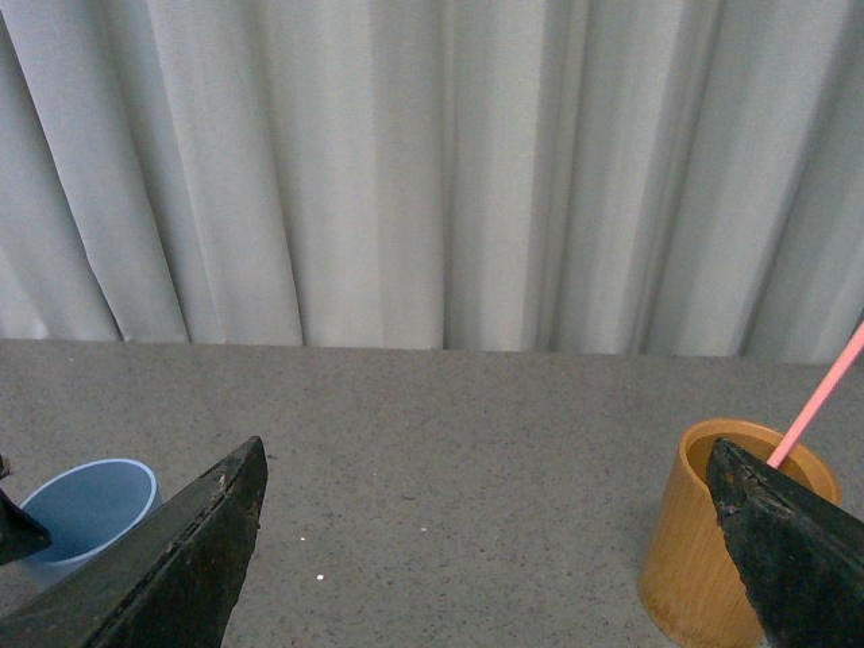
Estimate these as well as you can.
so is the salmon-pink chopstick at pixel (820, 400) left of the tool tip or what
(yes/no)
no

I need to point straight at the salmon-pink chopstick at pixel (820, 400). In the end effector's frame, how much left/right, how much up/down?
right by 0.203 metres, down by 0.109 metres

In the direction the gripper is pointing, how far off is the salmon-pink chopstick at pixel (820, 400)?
0.157 metres

